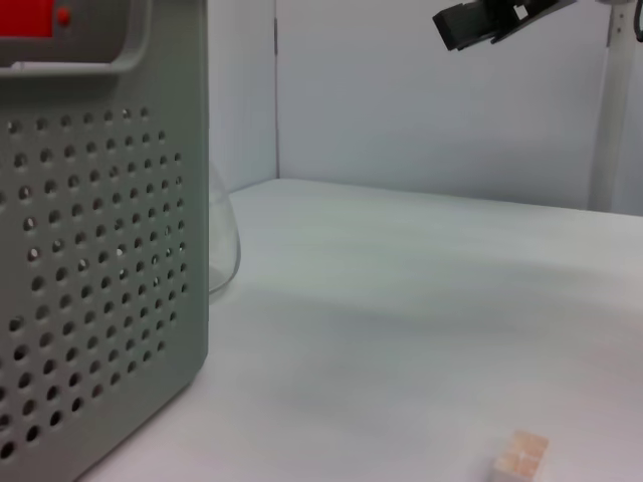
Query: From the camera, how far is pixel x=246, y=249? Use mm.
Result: Looks like 535 millimeters.
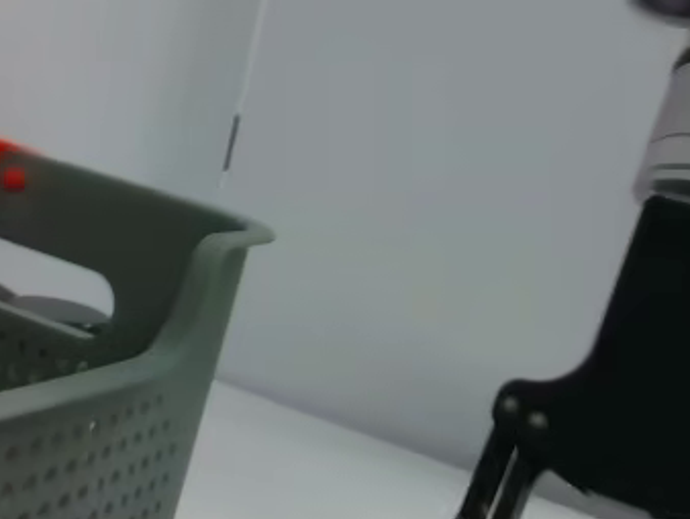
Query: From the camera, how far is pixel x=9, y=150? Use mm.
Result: Looks like 484 millimeters.
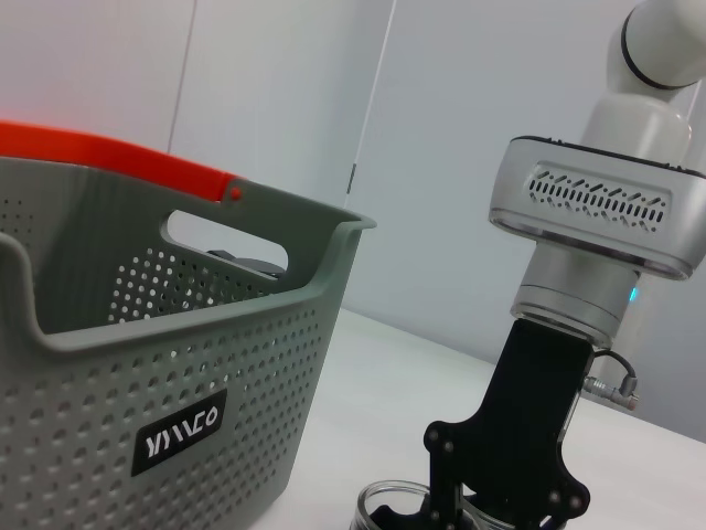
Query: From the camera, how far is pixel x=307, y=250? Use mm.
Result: Looks like 455 millimeters.
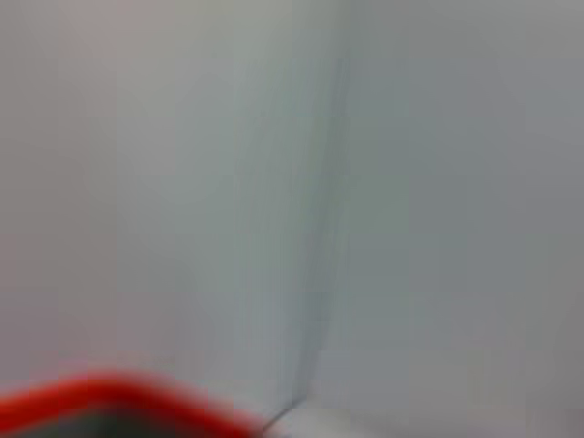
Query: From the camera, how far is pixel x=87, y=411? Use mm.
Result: Looks like 422 millimeters.
